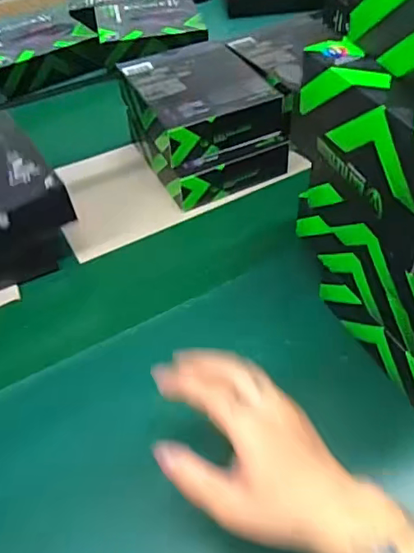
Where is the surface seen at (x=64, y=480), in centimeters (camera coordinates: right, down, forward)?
(-12.7, 18.2, 48.5)

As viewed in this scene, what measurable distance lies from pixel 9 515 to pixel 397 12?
479 mm

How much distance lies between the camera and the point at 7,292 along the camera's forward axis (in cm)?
58.8

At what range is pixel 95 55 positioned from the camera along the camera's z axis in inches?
33.59

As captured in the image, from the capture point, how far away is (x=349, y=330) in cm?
51.4

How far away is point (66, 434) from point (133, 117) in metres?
0.42

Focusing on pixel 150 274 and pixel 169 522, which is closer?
pixel 169 522

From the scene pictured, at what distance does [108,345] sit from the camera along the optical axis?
0.53 metres

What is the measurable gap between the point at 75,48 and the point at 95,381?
580 mm

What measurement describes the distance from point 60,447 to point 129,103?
438 millimetres

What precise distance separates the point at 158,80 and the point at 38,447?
451 millimetres

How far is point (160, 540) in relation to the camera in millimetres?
515

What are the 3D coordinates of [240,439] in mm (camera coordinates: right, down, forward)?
(22, 103, 339)

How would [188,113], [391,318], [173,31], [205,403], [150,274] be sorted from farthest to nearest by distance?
[173,31] > [150,274] > [188,113] > [391,318] > [205,403]

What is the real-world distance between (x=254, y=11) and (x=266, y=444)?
2.911 ft

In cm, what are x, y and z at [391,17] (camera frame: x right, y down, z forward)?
(11.7, -16.4, 31.5)

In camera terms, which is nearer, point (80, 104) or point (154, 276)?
point (154, 276)

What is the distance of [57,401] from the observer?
49.3 cm

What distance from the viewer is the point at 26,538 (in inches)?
17.97

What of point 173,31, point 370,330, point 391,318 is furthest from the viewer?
point 173,31

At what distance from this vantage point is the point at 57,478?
0.48 meters

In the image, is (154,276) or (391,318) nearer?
(391,318)

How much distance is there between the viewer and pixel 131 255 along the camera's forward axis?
653 mm
